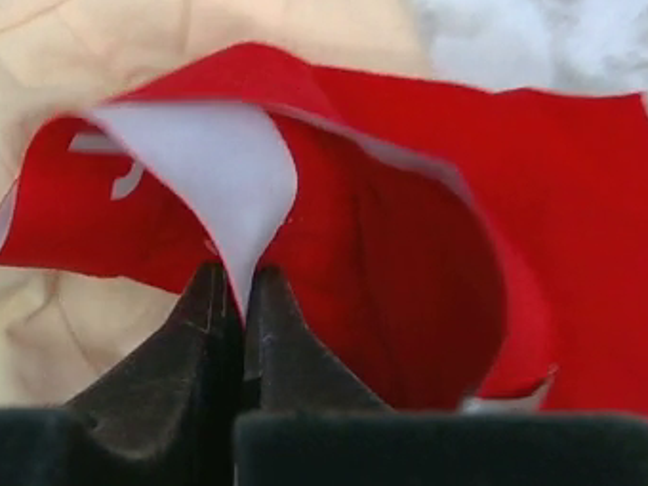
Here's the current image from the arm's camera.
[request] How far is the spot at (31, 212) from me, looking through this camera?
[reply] The camera depth at the spot at (31, 212) is 15.3 centimetres.
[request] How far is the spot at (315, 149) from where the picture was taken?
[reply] The spot at (315, 149) sits 16.7 centimetres from the camera.
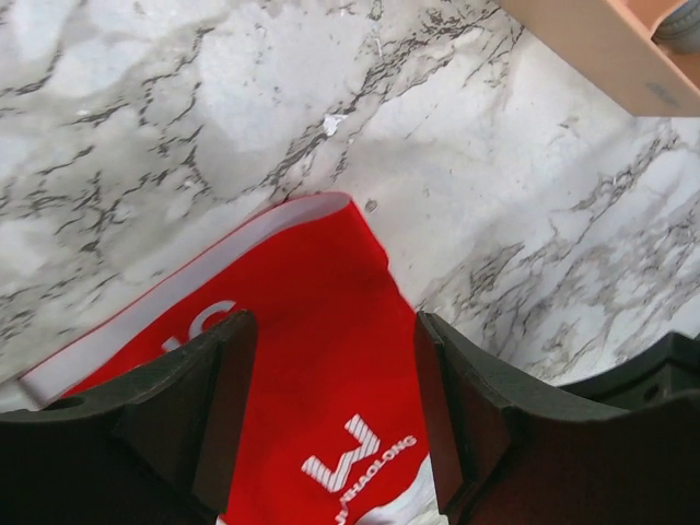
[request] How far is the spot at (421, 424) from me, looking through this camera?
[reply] The camera depth at the spot at (421, 424) is 23.1 centimetres.
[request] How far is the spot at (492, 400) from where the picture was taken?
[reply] The spot at (492, 400) sits 7.2 centimetres from the camera.
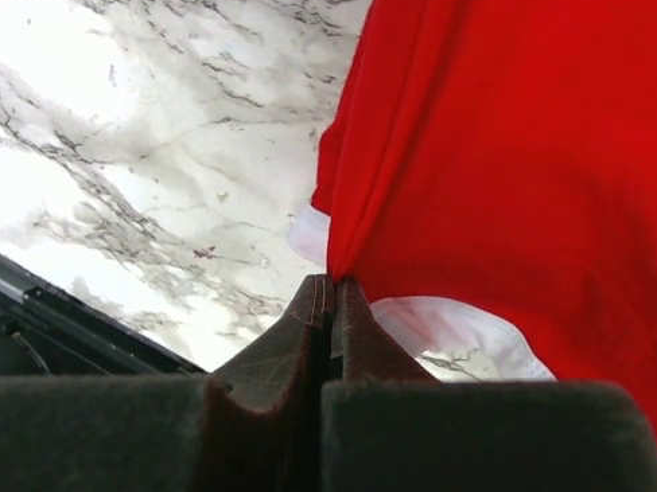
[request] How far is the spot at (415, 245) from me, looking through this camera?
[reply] The camera depth at the spot at (415, 245) is 18.7 centimetres.
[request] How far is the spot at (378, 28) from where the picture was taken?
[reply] The spot at (378, 28) sits 14.9 centimetres from the camera.
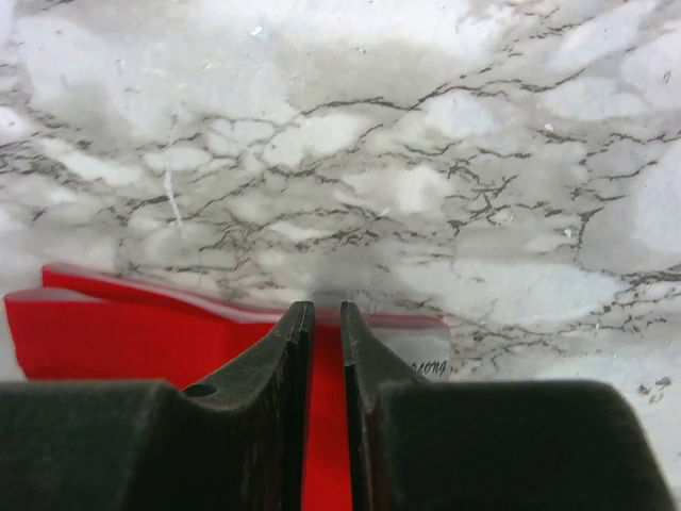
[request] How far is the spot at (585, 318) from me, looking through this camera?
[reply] The camera depth at the spot at (585, 318) is 14.7 centimetres.
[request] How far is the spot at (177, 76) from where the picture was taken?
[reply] The spot at (177, 76) sits 13.7 centimetres from the camera.
